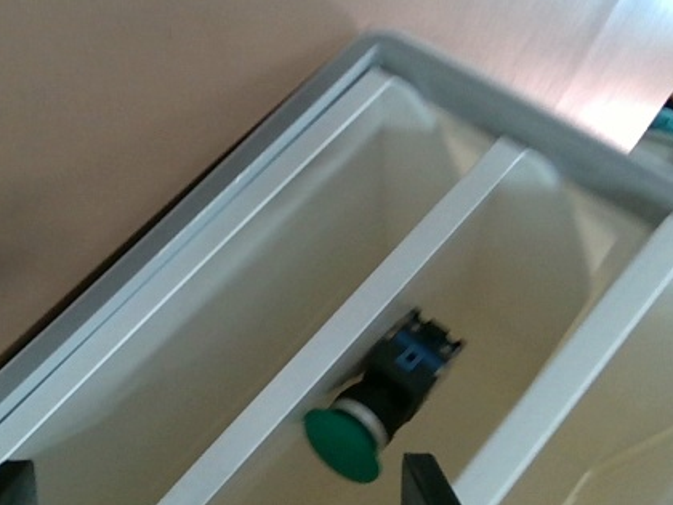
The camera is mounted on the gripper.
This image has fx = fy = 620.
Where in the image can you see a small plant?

small plant not found

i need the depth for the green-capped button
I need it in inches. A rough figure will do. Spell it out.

ten inches

